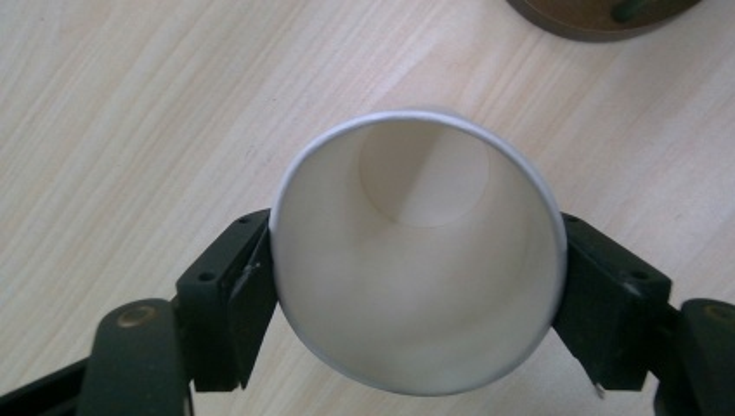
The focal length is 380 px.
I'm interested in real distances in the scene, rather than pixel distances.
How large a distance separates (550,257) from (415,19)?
13.7 centimetres

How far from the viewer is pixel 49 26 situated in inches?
7.50

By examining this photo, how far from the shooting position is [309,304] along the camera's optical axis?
9.2cm

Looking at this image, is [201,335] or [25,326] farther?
[25,326]

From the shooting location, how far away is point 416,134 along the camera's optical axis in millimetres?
140

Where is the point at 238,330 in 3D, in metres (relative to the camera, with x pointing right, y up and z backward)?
(-0.024, -0.023, -0.070)

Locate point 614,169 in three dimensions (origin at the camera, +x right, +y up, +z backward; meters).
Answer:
(0.112, 0.018, -0.169)

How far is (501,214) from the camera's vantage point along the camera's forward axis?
0.366ft

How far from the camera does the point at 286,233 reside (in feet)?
0.292

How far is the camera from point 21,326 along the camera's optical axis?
19.6cm

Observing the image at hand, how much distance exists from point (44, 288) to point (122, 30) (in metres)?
0.139

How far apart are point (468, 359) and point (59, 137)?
8.62 inches

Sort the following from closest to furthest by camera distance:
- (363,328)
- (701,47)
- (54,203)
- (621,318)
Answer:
1. (621,318)
2. (363,328)
3. (701,47)
4. (54,203)

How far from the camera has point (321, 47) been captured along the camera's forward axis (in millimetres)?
179

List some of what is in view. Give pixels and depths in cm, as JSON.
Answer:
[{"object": "single paper cup", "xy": [416, 260], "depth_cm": 12.6}]

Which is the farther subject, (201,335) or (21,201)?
(21,201)

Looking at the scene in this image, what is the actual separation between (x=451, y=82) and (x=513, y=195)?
0.303ft

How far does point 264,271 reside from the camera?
8.3 centimetres
